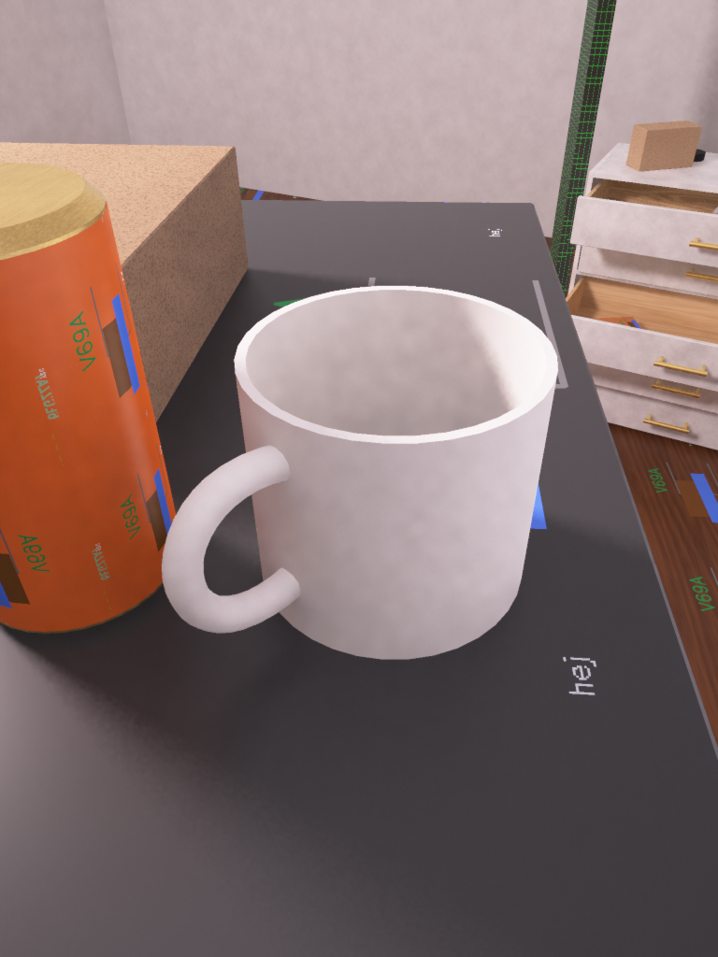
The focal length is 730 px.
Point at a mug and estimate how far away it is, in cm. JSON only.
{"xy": [372, 503], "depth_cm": 17.9}
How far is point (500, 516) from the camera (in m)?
0.19
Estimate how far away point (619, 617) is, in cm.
22.7
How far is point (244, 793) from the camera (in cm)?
18.4
